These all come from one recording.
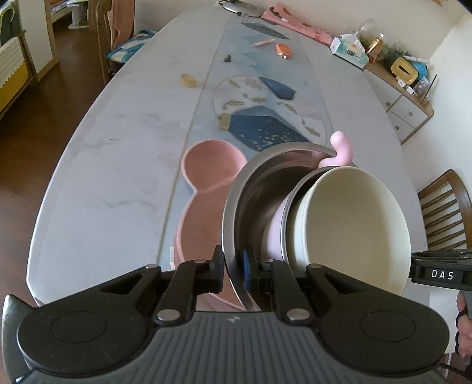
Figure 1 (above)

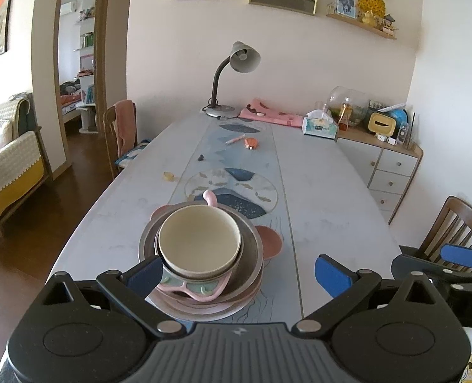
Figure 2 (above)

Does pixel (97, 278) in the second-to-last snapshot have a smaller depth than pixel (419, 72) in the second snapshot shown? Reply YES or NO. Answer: YES.
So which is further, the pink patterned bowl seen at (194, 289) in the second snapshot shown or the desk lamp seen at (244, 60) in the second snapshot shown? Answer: The desk lamp.
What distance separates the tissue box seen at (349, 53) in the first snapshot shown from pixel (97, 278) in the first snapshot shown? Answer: 42.1 inches.
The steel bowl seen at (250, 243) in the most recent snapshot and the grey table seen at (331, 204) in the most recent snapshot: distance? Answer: 13.8 inches.
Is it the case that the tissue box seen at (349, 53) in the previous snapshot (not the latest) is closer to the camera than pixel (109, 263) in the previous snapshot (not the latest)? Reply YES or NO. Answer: NO.
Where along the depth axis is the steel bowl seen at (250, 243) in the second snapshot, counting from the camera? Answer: 14.3 inches.
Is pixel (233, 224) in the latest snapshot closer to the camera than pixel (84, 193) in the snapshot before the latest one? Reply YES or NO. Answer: NO.
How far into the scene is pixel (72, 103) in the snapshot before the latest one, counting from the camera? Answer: 46.0 inches.
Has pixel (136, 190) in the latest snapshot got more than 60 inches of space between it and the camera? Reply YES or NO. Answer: NO.
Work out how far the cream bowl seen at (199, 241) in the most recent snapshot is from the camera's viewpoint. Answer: 12.3 inches.
